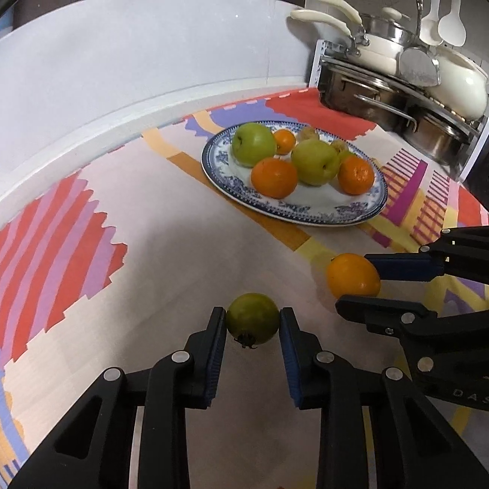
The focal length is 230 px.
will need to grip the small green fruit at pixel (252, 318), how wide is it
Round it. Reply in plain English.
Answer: Around 3 centimeters across.
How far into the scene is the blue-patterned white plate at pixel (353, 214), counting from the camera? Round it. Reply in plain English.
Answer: Its depth is about 20 centimeters.
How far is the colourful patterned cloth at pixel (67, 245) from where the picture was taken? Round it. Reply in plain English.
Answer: Depth: 17 centimeters.
